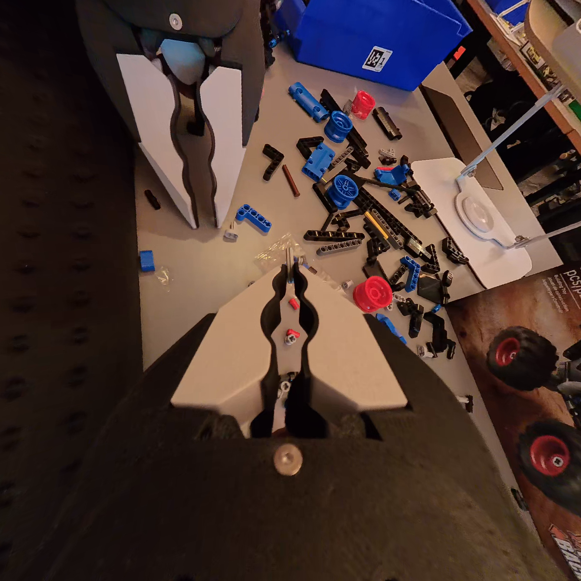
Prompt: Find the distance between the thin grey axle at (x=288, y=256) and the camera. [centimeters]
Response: about 15.1 cm

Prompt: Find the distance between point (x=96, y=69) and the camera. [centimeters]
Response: about 13.0 cm

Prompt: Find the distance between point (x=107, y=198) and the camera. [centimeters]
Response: about 16.5 cm

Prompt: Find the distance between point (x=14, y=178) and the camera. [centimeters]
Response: about 14.7 cm

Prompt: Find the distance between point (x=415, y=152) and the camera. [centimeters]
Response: about 39.1 cm

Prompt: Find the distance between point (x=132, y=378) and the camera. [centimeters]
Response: about 14.0 cm

